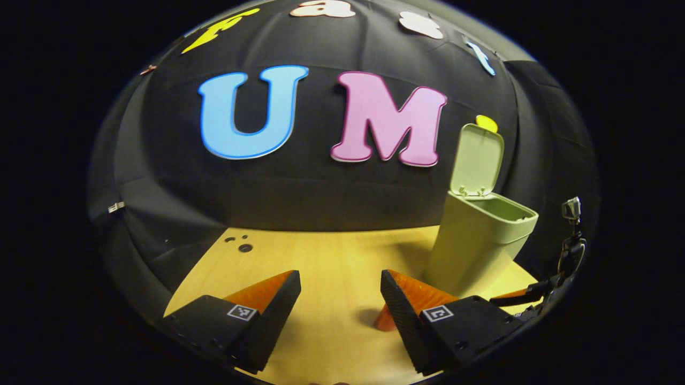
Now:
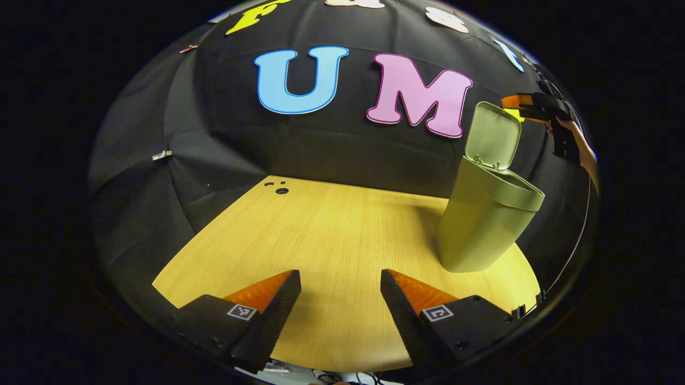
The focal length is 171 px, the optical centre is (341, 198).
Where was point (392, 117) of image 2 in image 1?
[361, 153]
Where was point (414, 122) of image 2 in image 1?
[386, 155]
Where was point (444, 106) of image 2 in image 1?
[418, 132]
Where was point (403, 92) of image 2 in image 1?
[373, 119]
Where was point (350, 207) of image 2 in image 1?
[326, 261]
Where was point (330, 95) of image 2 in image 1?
[286, 131]
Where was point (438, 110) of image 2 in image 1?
[411, 137]
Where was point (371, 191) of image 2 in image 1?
[344, 236]
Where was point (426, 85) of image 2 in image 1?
[398, 109]
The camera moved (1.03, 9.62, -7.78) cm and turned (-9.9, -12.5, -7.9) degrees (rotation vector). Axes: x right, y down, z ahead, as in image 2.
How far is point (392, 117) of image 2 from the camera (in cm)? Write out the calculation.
Same point in image 1: (361, 153)
Lens distortion: too large to triangulate
Estimated depth ≈ 49.5 cm
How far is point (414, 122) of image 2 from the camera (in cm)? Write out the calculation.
Same point in image 1: (386, 155)
Lens distortion: too large to triangulate
Estimated depth ≈ 49.0 cm
